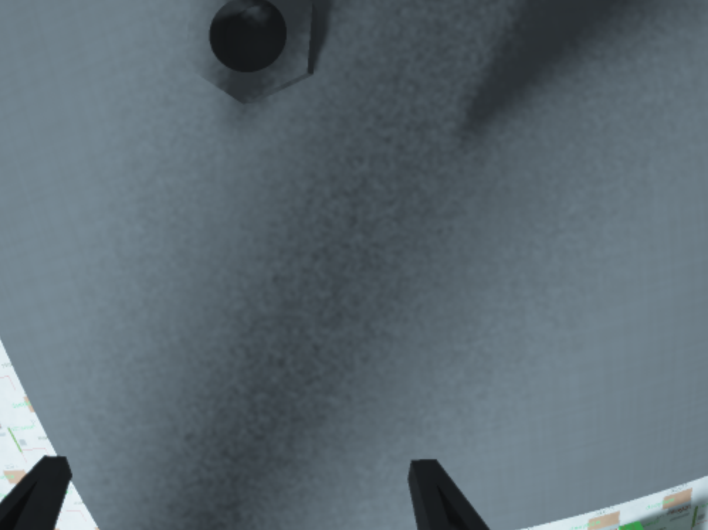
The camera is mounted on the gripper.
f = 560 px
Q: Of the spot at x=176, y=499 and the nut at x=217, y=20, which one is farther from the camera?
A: The spot at x=176, y=499
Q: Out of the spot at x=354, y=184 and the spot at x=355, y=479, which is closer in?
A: The spot at x=354, y=184
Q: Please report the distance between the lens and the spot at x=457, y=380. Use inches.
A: 7.1 in
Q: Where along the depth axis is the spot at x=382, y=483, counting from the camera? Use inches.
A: 7.6 in
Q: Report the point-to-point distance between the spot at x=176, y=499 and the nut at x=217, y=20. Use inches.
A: 6.9 in
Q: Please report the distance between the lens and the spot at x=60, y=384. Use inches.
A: 7.3 in
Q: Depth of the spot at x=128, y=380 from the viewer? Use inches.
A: 7.2 in
